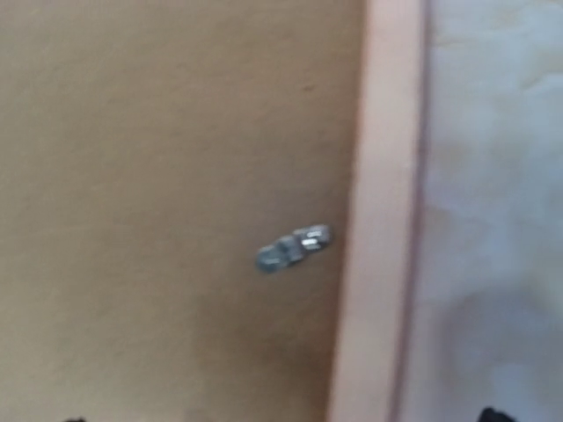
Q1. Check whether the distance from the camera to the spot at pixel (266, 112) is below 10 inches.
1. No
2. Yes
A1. 2

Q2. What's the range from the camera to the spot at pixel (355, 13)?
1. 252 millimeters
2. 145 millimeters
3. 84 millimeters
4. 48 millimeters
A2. 2

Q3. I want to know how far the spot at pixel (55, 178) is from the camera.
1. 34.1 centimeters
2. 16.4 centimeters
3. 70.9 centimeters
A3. 2

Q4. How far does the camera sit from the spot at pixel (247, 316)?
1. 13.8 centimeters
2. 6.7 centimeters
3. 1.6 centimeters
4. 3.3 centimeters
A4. 1

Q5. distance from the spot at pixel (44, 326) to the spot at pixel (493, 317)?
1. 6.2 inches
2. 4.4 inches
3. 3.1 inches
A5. 1

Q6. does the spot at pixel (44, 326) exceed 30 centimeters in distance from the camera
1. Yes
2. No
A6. 2

